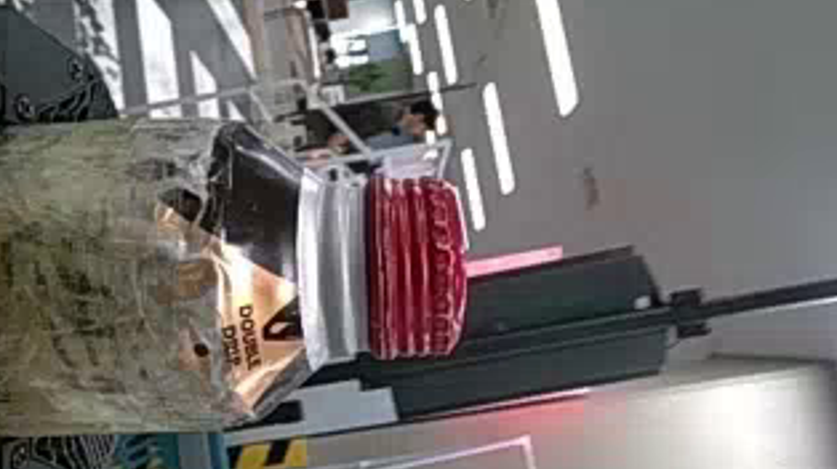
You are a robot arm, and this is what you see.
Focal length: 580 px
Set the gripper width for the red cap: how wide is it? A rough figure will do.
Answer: 20 mm
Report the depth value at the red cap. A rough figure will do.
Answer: 122 mm
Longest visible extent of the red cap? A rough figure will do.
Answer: 38 mm
